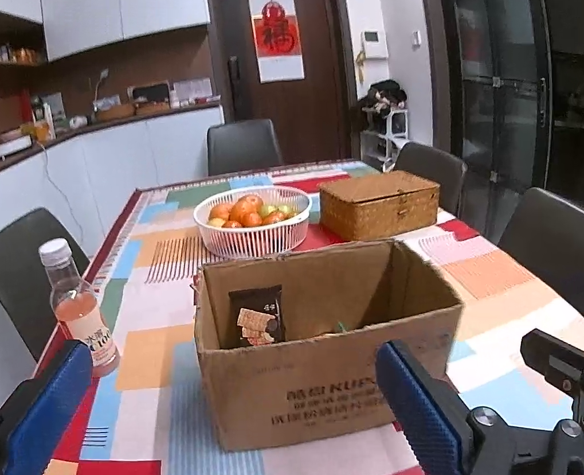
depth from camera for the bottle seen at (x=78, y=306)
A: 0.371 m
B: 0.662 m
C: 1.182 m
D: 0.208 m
A

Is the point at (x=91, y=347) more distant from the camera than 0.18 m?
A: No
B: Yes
B

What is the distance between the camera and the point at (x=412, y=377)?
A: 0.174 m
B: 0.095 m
B

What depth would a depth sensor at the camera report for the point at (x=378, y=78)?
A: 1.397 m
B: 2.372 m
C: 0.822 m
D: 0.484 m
B

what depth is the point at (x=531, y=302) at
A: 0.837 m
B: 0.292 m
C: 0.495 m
C

